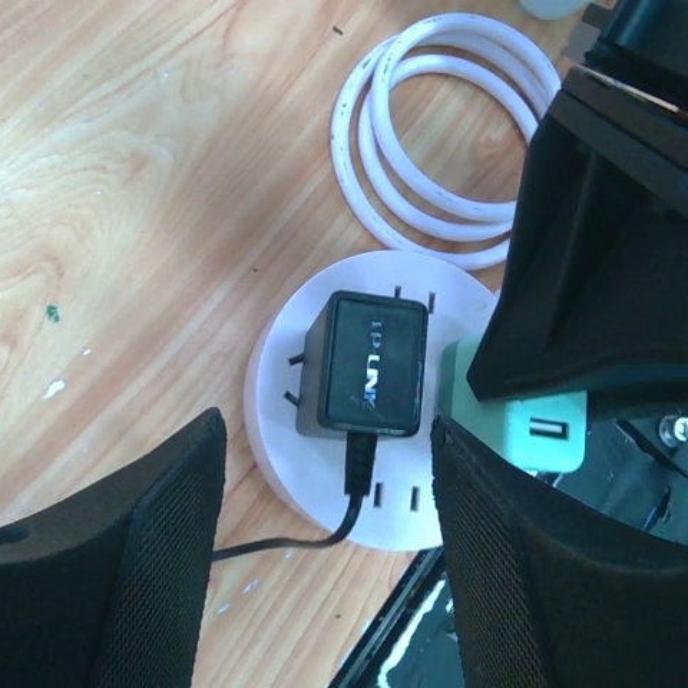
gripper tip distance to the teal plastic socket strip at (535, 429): 5.7 centimetres
